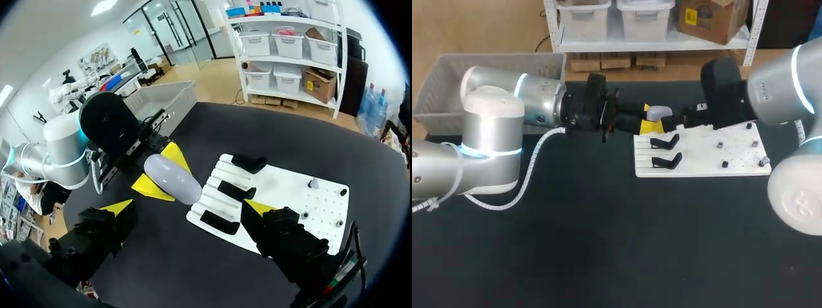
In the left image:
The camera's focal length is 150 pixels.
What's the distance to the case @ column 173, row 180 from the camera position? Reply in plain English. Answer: Close to 104 mm.
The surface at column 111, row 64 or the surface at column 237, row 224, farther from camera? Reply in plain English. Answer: The surface at column 111, row 64 sits farther back.
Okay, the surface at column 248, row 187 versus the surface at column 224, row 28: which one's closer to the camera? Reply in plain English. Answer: The surface at column 248, row 187 is nearer.
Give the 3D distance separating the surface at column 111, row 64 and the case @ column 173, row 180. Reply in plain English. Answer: Roughly 4809 mm in a straight line.
